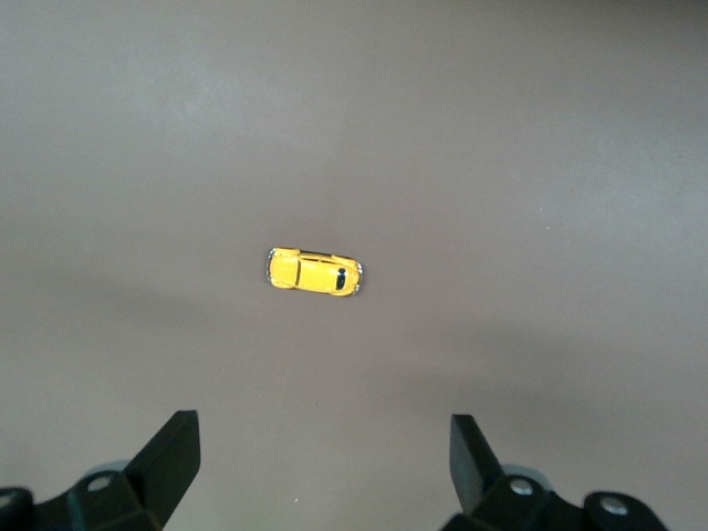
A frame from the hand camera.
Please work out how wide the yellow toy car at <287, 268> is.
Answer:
47 millimetres
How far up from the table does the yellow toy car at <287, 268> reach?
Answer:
35 millimetres
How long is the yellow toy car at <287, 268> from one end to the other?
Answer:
113 millimetres
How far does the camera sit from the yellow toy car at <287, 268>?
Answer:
499 millimetres
